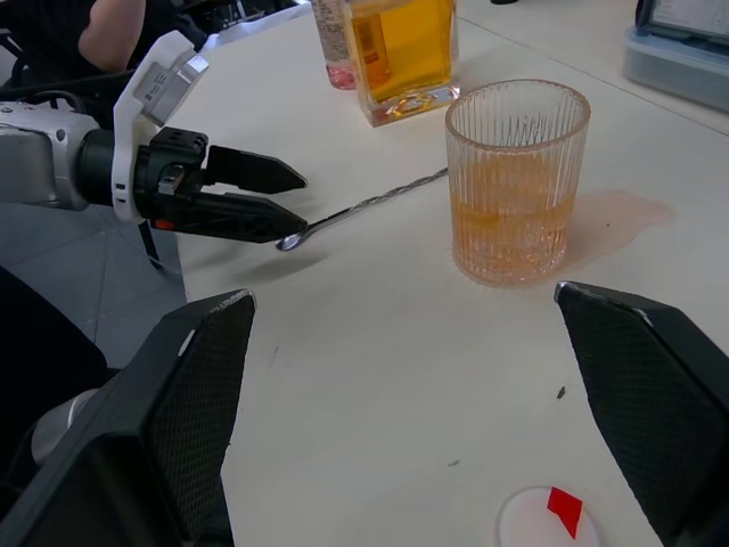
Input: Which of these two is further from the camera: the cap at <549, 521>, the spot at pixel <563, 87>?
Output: The spot at pixel <563, 87> is farther.
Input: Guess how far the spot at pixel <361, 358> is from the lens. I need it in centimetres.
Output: About 24.7cm.
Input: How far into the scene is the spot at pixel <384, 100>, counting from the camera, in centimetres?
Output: I'd say 40.0cm.
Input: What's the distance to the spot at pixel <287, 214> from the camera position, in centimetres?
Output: Roughly 27.8cm from the viewpoint.
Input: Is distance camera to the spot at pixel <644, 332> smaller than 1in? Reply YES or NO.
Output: NO
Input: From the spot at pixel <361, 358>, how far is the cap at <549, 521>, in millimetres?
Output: That's roughly 116mm.
